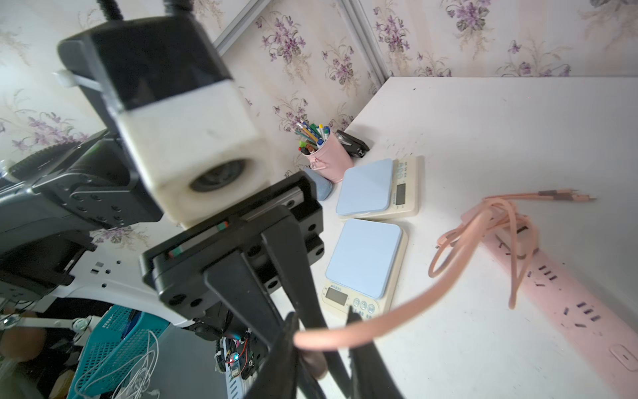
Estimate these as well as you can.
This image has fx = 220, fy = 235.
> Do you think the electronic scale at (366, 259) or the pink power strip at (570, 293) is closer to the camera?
The pink power strip is closer.
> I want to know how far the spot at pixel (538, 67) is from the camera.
Close to 43.6 cm.
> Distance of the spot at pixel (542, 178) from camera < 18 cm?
No
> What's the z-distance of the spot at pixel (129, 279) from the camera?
It's roughly 35.1 cm from the lens.
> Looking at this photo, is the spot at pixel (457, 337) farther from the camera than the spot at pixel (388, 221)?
No
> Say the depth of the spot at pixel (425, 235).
The spot at pixel (425, 235) sits about 39.2 cm away.
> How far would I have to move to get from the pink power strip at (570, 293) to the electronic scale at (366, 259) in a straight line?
roughly 24.8 cm
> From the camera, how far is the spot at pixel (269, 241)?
The depth is 10.8 cm.
